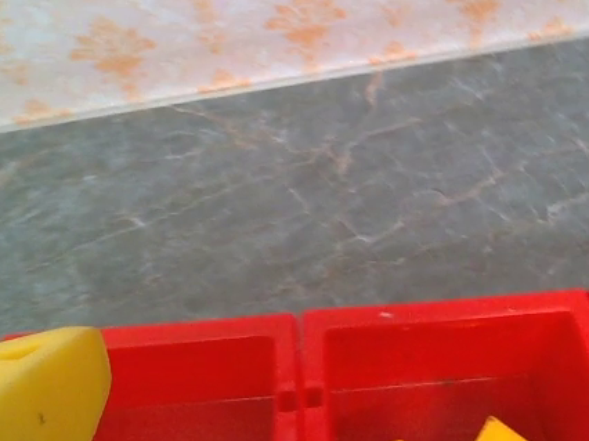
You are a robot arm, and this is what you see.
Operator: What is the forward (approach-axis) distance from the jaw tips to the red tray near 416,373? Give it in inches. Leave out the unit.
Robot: 4.7
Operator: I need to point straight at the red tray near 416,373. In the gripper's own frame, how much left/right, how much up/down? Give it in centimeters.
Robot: 2.8 right, 13.5 down
